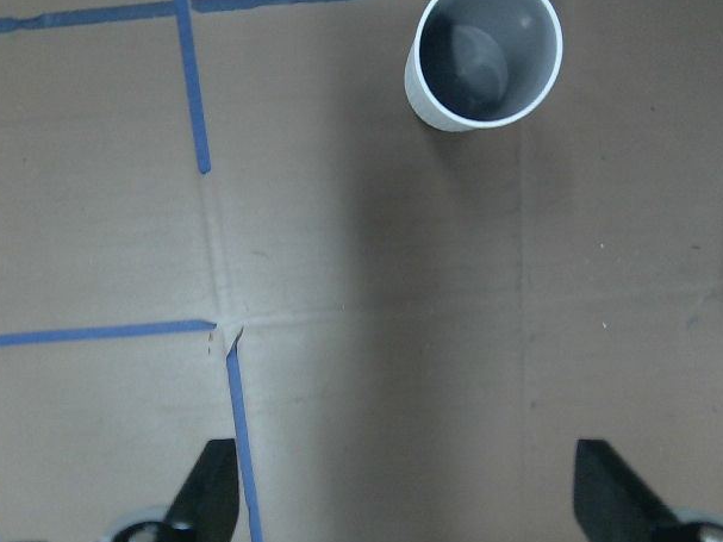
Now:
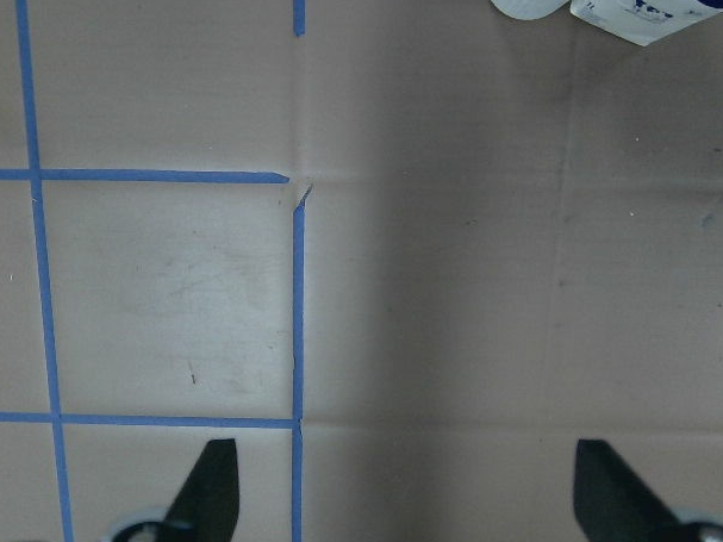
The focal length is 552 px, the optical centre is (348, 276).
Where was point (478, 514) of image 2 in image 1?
out of view
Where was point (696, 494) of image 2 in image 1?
out of view
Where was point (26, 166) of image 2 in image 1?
out of view
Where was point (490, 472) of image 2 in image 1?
out of view
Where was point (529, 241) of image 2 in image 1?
[492, 365]
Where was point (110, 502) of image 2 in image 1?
out of view
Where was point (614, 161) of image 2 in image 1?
[577, 271]
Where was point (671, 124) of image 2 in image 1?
[638, 224]
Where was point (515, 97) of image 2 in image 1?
[457, 212]
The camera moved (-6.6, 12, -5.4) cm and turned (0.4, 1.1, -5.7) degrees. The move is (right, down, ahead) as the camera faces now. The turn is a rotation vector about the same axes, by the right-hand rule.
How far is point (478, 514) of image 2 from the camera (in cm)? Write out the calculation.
In image 1: out of view, so can't triangulate
Depth by eye ≈ 56.3 cm
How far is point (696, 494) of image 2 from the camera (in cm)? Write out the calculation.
In image 1: out of view, so can't triangulate
Depth by eye ≈ 55.5 cm
